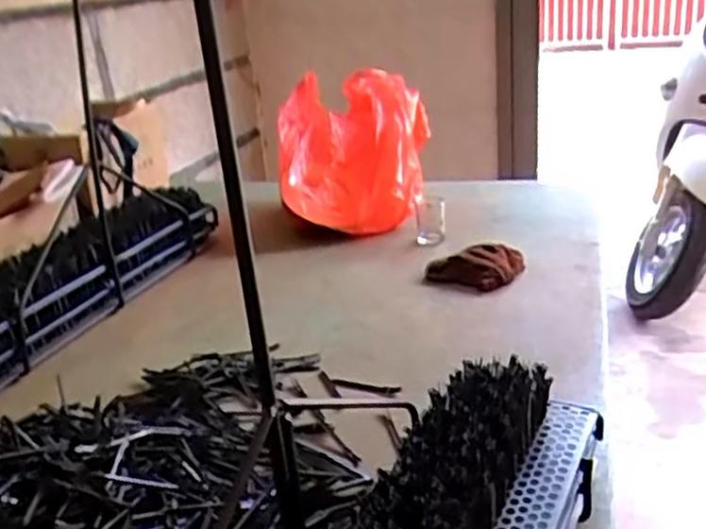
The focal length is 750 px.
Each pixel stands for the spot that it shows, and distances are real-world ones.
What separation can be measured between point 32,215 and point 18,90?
1.095ft

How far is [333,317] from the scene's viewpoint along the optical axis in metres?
1.048

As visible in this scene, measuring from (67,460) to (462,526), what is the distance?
0.351 m

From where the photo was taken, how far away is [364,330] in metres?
1.033

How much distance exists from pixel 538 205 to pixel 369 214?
0.307 m

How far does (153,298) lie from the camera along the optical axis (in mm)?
1163

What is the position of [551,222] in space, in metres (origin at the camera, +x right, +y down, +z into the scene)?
(0.337, -0.071, 1.276)

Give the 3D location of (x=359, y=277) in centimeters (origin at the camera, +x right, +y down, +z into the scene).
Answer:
(0.9, 2.0, 116.0)

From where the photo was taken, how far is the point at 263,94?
82.97 inches

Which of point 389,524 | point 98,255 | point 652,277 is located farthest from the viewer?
point 652,277

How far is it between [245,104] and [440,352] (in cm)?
139.7

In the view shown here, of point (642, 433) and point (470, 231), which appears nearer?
point (470, 231)

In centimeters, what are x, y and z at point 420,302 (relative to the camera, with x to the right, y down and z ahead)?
(9.6, 5.4, 106.8)

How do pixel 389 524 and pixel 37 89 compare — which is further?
pixel 37 89

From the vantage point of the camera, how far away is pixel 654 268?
2051 mm

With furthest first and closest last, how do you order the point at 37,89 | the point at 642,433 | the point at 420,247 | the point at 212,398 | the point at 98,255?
the point at 642,433, the point at 37,89, the point at 420,247, the point at 98,255, the point at 212,398

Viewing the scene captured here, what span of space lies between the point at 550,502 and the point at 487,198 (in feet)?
2.753

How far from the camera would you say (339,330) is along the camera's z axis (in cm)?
102.8

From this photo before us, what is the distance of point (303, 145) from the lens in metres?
1.347

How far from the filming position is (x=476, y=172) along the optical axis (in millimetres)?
2009

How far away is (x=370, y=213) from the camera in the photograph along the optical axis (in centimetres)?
133.5

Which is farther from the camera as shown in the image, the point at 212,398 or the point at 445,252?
the point at 445,252

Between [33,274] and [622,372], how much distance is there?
56.16 inches
